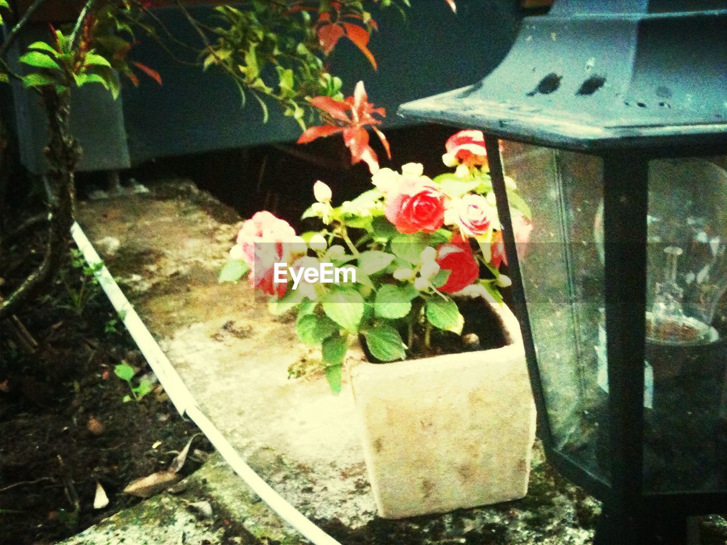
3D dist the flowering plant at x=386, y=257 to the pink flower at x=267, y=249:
9 cm
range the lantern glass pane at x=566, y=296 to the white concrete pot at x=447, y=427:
20 cm
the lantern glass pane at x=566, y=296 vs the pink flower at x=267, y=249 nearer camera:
The lantern glass pane
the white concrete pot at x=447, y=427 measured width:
15 cm
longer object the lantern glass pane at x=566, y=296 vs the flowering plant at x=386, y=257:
The flowering plant
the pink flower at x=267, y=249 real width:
5 cm
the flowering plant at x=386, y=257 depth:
78 cm
